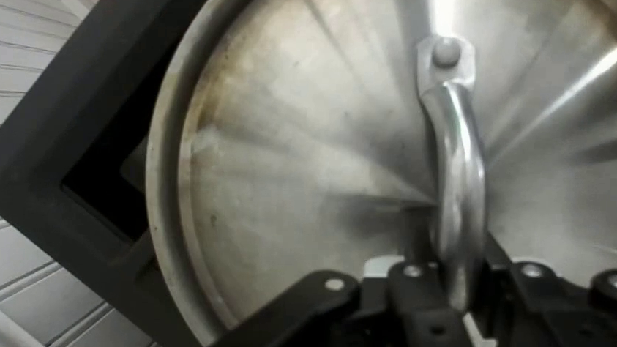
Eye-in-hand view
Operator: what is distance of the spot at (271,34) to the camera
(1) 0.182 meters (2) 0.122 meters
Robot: 1
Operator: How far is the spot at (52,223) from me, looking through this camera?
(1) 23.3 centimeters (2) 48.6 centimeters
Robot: 1
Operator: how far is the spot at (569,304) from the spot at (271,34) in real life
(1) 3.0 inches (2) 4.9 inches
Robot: 2
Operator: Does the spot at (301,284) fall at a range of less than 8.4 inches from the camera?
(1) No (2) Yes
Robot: 2
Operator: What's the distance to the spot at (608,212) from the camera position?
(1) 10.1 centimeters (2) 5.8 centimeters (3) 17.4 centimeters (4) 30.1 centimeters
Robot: 3
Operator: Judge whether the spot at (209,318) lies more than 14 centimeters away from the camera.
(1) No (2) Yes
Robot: 2
